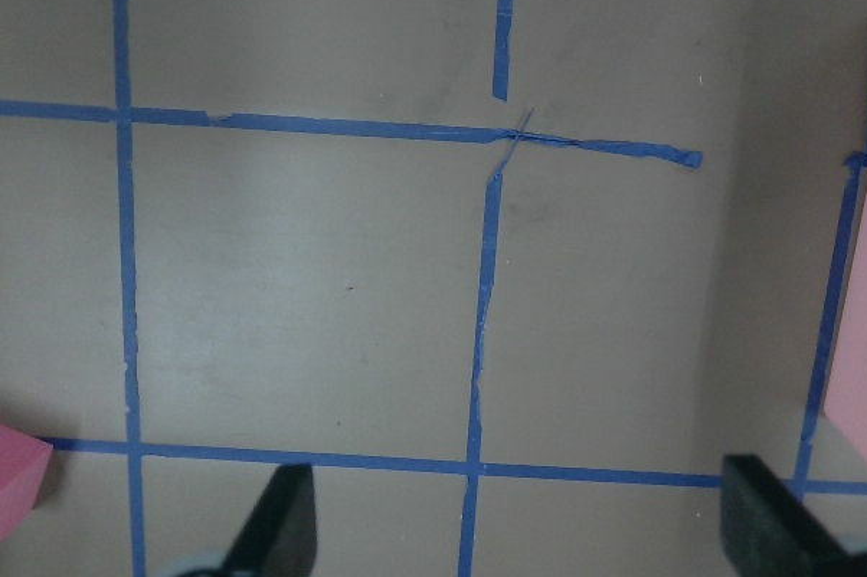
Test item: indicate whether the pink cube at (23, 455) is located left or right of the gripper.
Left
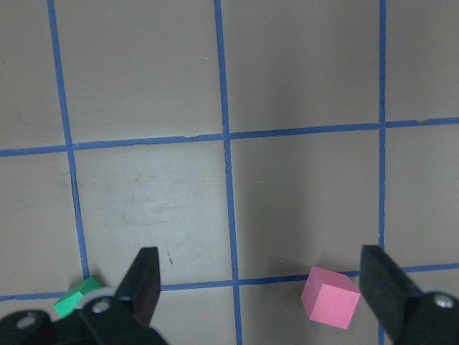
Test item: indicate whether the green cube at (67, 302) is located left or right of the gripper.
Left
